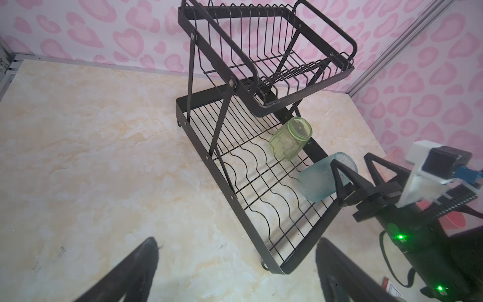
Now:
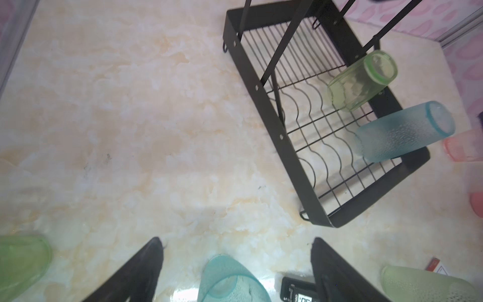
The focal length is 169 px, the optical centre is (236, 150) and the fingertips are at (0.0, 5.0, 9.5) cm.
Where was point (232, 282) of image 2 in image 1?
out of view
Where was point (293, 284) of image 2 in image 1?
out of view
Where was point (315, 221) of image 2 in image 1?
[273, 271]
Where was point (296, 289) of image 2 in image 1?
out of view
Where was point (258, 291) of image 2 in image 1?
out of view
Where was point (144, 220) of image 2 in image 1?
out of view
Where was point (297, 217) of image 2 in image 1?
[260, 268]
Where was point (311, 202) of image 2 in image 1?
[265, 253]
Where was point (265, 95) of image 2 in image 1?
[213, 163]
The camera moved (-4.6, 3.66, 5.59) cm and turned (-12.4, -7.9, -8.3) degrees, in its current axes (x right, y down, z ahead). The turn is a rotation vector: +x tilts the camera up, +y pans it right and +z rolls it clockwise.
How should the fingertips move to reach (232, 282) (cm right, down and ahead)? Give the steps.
Match in image 1: out of view, so can't triangulate
Depth: about 26.4 cm
Right of the camera: about -0.5 cm
Down from the camera: about 19.4 cm
Offset = (right, down, depth) - fingertips = (-0.5, 19.4, 26.4) - (0.0, 5.0, 9.5) = (-0.5, 14.4, 16.9) cm
Between the fingers? no
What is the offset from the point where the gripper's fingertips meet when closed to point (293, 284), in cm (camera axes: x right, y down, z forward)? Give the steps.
Match in image 1: out of view, so can't triangulate
Depth: about 27.1 cm
Right of the camera: about 9.2 cm
Down from the camera: about 20.1 cm
Offset = (right, down, depth) - fingertips = (9.2, 20.1, 27.1) - (0.0, 5.0, 9.5) = (9.2, 15.1, 17.6) cm
Between the fingers? no
